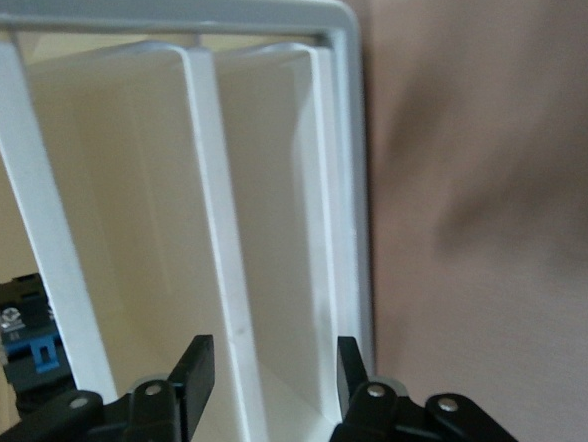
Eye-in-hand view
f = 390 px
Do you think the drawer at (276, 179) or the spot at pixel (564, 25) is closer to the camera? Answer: the spot at pixel (564, 25)
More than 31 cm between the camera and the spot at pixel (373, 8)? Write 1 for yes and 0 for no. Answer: 0
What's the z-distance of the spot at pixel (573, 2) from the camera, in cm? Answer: ~13.0 cm
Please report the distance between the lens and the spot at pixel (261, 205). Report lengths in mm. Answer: ~279 mm
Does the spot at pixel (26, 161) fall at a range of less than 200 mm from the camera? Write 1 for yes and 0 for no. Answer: 1
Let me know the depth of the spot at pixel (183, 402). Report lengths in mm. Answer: ~122 mm
